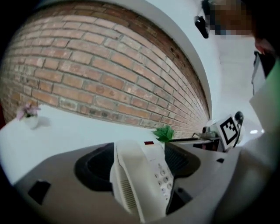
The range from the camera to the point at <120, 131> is 322 millimetres.
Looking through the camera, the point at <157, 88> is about 400 millimetres away.
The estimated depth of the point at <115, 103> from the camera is 321 millimetres.
